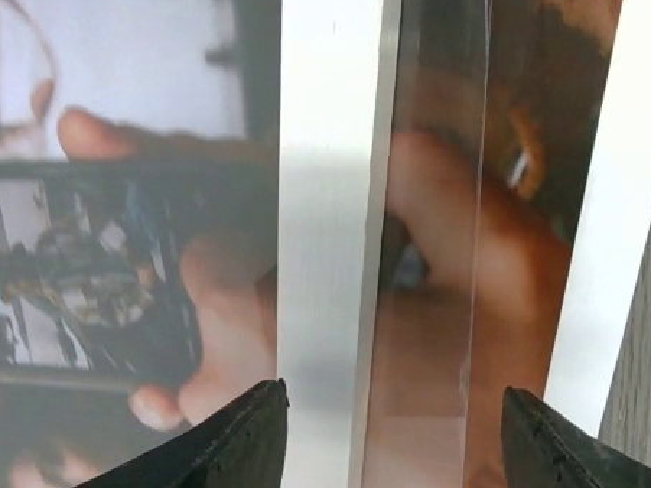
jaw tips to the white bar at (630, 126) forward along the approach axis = 40 millimeters
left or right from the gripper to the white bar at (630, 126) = right
